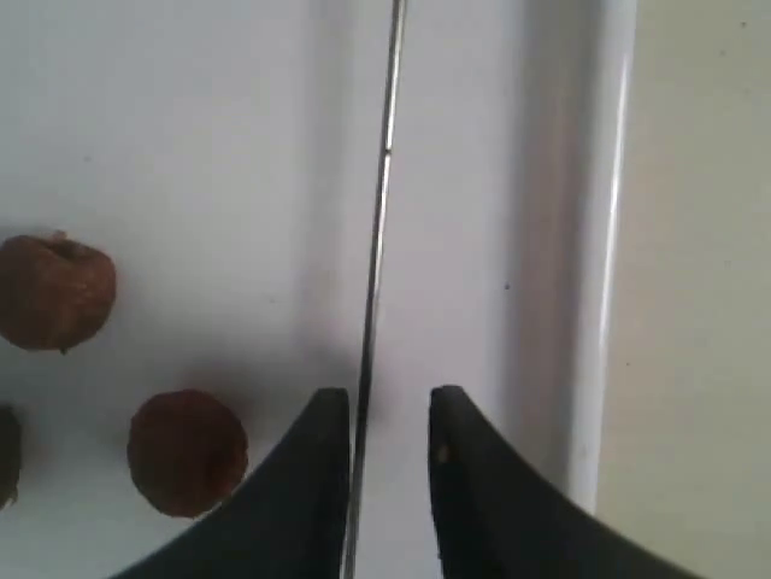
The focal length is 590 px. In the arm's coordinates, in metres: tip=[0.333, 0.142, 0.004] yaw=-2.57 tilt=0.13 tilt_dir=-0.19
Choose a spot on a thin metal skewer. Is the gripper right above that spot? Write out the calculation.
Thin metal skewer: at (398, 41)
Spot straight below the gripper: (396, 388)
Gap right in the picture ~ -0.003 m
Gap up in the picture ~ 0.077 m
Picture right, in the arm's axes = (cos(yaw), sin(yaw)) = (cos(-2.57), sin(-2.57)) = (-0.841, -0.541)
Picture up, in the arm's axes = (-sin(yaw), cos(yaw)) = (0.541, -0.841)
Move = gap right * picture right + gap up * picture up = -0.003 * (-0.841, -0.541) + 0.077 * (0.541, -0.841) = (0.044, -0.063) m
Goal = tip + move = (0.333, 0.142) + (0.044, -0.063) = (0.377, 0.079) m
Length of the move = sqrt(0.044**2 + (-0.063)**2) = 0.077 m
Lined up (within 0.02 m)? 0.077 >= 0.02, so no
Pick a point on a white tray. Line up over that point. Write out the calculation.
White tray: at (194, 138)
Spot straight below the gripper: (396, 388)
Gap right in the picture ~ -0.046 m
Gap up in the picture ~ 0.056 m
Picture right, in the arm's axes = (cos(yaw), sin(yaw)) = (cos(-2.57), sin(-2.57)) = (-0.841, -0.541)
Picture up, in the arm's axes = (-sin(yaw), cos(yaw)) = (0.541, -0.841)
Move = gap right * picture right + gap up * picture up = -0.046 * (-0.841, -0.541) + 0.056 * (0.541, -0.841) = (0.069, -0.022) m
Goal = tip + move = (0.333, 0.142) + (0.069, -0.022) = (0.402, 0.120) m
Length of the move = sqrt(0.069**2 + (-0.022)**2) = 0.072 m
Lined up before the move (within 0.02 m)? 0.072 >= 0.02, so no
